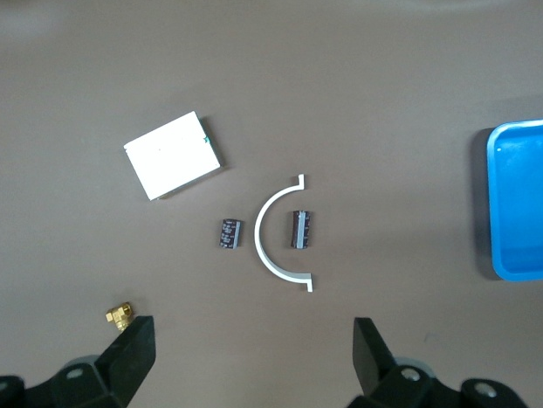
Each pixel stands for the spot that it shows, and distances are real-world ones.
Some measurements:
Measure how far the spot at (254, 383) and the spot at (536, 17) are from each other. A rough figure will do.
About 79 cm
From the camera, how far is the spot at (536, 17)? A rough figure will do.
About 56 cm
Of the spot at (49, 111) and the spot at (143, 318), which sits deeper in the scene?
The spot at (49, 111)
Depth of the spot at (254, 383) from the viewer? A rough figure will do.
About 61 cm
